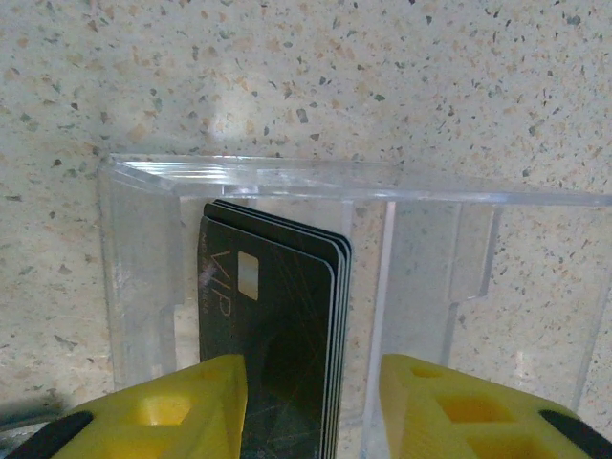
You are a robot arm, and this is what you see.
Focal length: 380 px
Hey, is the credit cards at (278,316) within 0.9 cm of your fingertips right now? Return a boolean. false
